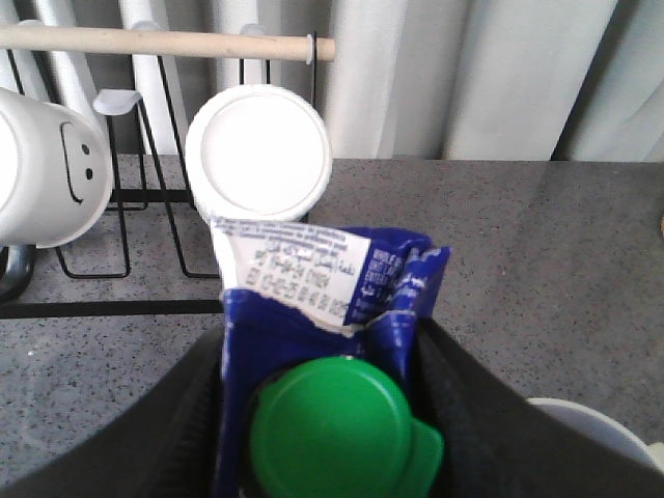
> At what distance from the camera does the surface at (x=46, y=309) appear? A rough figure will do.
about 359 mm
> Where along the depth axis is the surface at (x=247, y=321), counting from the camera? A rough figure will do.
about 97 mm
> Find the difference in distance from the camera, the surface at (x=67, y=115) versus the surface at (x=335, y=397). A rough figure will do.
about 213 mm
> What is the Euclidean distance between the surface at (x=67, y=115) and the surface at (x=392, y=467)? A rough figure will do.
about 292 mm
